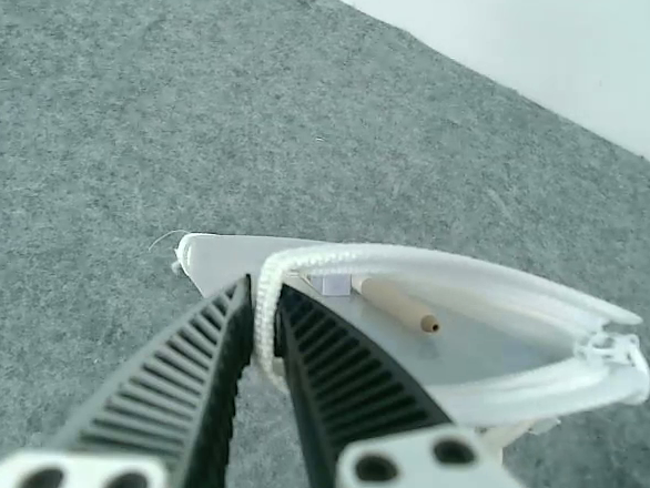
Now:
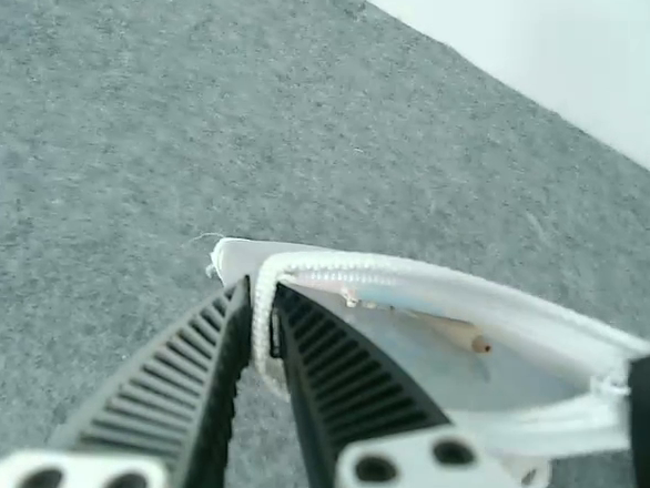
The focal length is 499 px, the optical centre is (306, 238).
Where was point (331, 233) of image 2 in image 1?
[296, 223]
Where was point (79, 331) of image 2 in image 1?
[48, 339]
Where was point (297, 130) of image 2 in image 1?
[257, 123]
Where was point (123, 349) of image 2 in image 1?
[94, 354]
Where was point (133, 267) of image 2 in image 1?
[99, 272]
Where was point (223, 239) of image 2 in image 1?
[188, 234]
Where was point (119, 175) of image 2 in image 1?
[79, 181]
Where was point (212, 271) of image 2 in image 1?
[178, 268]
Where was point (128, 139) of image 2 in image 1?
[86, 144]
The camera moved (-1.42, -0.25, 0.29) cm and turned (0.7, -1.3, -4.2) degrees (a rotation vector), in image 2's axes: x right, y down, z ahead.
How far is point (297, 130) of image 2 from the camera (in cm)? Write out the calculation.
Match in image 1: (257, 123)
Lens distortion: small
Corrected for the turn = (257, 123) rotated by (-0.7, 1.3, 4.2) degrees = (277, 127)
Disparity in x = 277 - 297 = -20 px
Pixels from centre = 277 - 306 = -29 px
Depth = (focal length * move right - pixels from centre * move ahead) / disparity = (499 * (-1.42) - (-29) * 0.29) / (-20) = (-708.58 - (-8.41)) / (-20) = -700.17 / (-20) = 35.0 cm
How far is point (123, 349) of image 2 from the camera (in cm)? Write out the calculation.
Match in image 1: (94, 354)
Lens distortion: small
Corrected for the turn = (94, 354) rotated by (-0.7, 1.3, 4.2) degrees = (99, 344)
Disparity in x = 99 - 123 = -24 px
Pixels from centre = 99 - 306 = -207 px
Depth = (focal length * move right - pixels from centre * move ahead) / disparity = (499 * (-1.42) - (-207) * 0.29) / (-24) = (-708.58 - (-60.03)) / (-24) = -648.55 / (-24) = 27.0 cm
